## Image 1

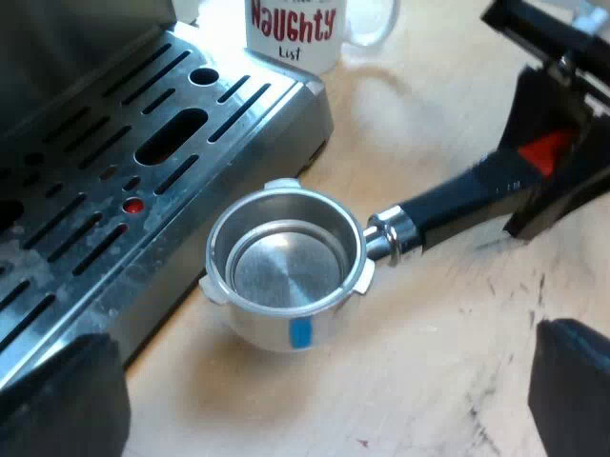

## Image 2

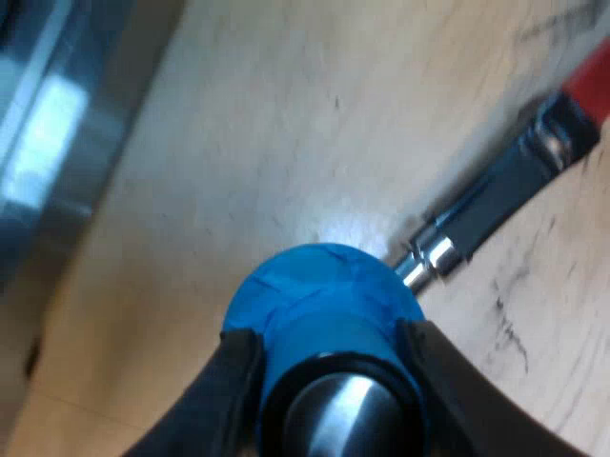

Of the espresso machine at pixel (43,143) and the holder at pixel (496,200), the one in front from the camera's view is the espresso machine.
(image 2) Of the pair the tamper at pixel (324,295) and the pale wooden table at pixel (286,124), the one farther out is the pale wooden table.
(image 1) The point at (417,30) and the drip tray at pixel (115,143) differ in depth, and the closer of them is the drip tray at pixel (115,143).
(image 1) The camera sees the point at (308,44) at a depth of 44.8 cm.
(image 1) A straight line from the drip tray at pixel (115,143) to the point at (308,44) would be 18.7 cm long.
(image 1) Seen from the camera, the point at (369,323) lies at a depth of 32.9 cm.
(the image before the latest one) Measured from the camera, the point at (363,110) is 45.1 cm away.
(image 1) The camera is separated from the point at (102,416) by 10.7 cm.
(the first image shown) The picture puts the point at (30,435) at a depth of 8.2 cm.
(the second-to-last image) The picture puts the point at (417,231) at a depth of 25.5 cm.
